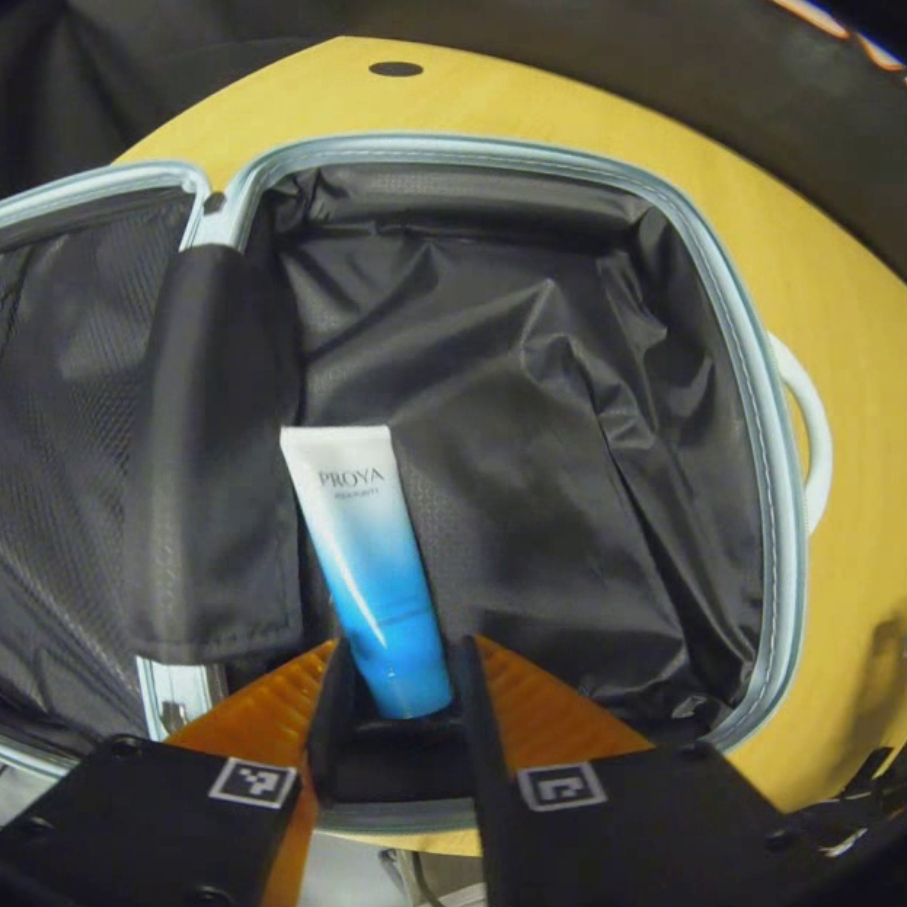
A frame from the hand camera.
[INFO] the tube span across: 4 cm
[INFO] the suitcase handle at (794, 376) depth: 18 cm
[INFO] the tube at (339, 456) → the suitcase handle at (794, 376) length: 23 cm
